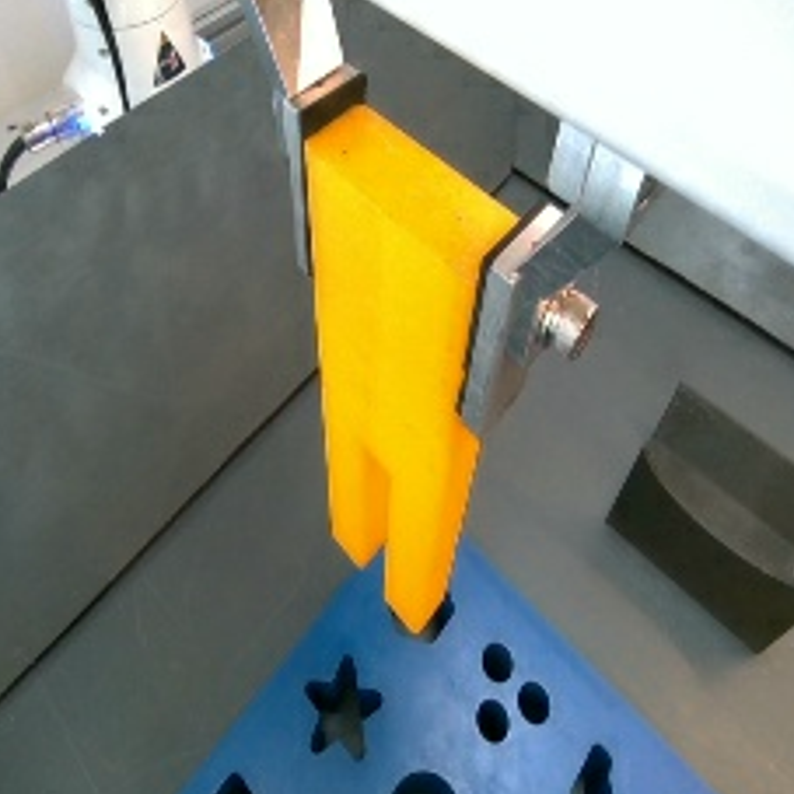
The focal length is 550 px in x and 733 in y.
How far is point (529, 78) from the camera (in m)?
0.079
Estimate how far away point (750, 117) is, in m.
0.062
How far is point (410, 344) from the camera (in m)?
0.138
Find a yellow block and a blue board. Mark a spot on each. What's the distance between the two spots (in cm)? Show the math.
Yellow block: at (400, 243), depth ≈ 12.3 cm
Blue board: at (533, 760), depth ≈ 30.4 cm
Offset in the image plane ≈ 19.1 cm
Depth offset = 30.4 − 12.3 = 18.1 cm
Total distance = √(offset in the image plane² + depth offset²) = √(19.1² + 18.1²) = 26.3 cm
